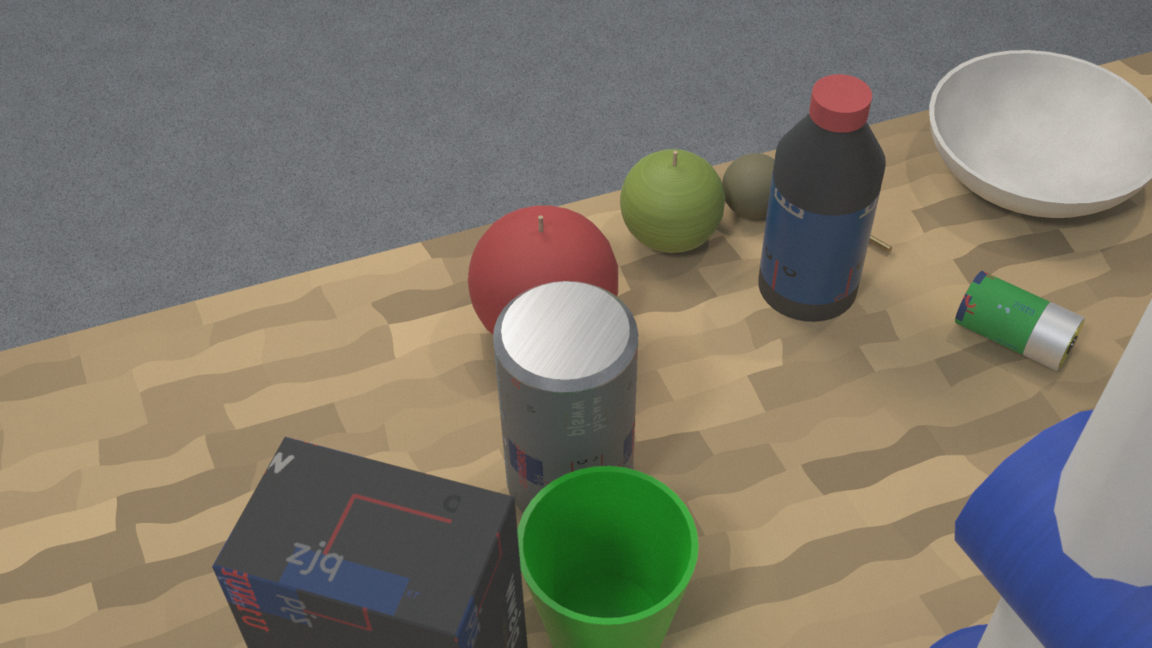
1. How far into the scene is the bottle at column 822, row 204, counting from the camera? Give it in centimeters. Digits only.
68.6
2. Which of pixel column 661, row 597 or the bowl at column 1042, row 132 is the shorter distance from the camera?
pixel column 661, row 597
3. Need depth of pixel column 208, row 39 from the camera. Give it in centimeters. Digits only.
246.9
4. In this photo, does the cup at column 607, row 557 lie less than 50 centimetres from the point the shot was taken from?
No
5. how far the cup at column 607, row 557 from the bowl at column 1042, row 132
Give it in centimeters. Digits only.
43.0
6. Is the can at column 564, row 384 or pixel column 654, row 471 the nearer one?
can at column 564, row 384
